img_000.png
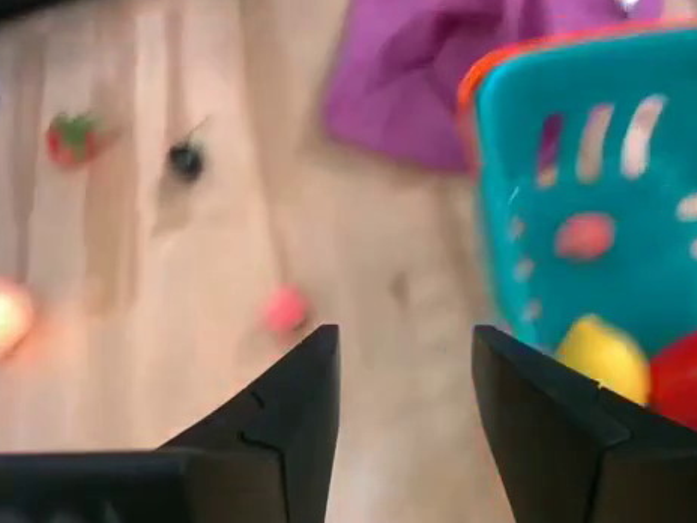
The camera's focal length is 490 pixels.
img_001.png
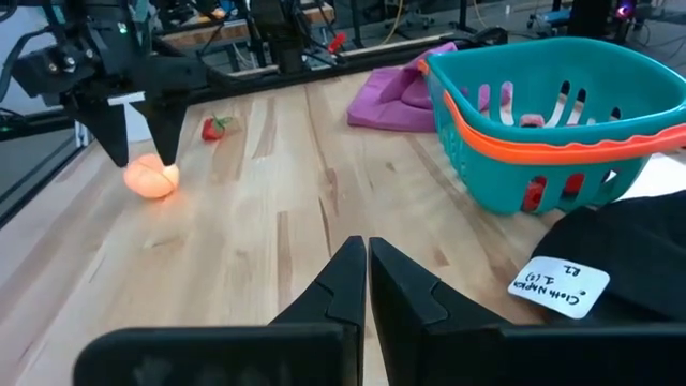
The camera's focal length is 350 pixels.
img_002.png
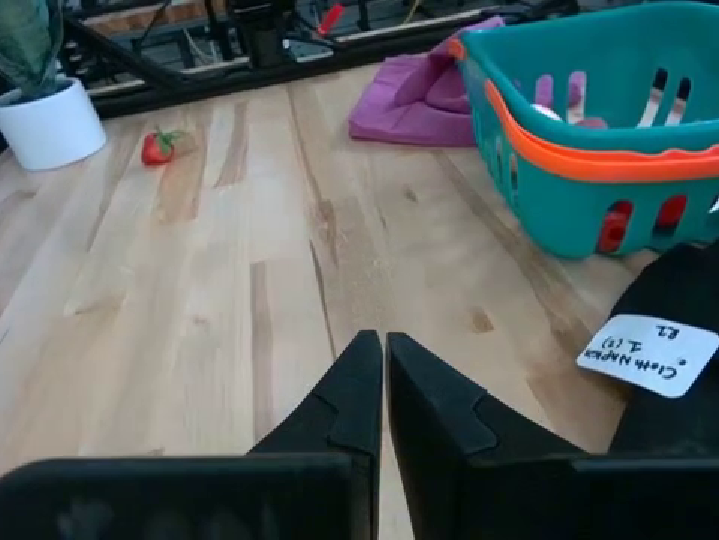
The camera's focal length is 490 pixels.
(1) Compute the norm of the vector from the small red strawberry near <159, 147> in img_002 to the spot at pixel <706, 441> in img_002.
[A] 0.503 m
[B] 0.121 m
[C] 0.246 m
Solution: A
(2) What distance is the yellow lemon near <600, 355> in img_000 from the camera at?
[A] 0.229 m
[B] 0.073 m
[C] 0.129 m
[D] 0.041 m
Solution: A
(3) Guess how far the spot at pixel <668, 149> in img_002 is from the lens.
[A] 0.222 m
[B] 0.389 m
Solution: A
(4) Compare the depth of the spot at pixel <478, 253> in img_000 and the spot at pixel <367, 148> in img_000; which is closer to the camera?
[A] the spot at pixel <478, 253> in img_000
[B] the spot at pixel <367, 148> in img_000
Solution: A
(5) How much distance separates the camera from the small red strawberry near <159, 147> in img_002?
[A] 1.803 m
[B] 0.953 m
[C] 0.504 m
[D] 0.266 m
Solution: C
